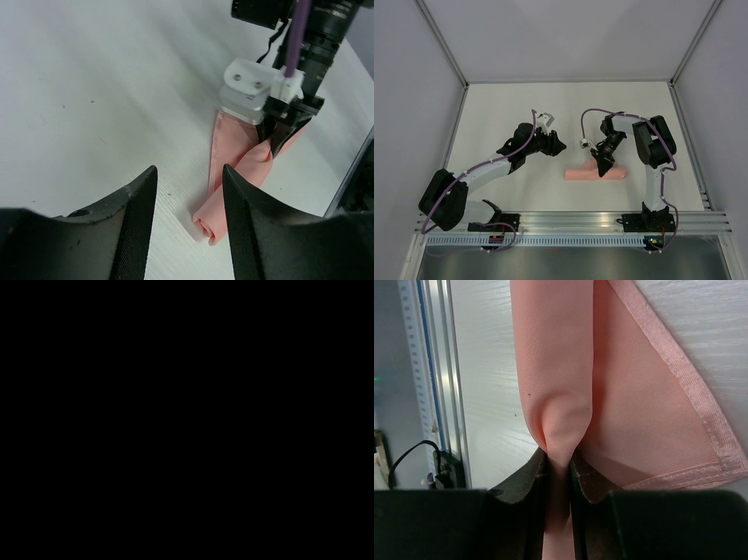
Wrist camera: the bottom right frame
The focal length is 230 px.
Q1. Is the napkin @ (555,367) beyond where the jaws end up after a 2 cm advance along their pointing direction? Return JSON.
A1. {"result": false}

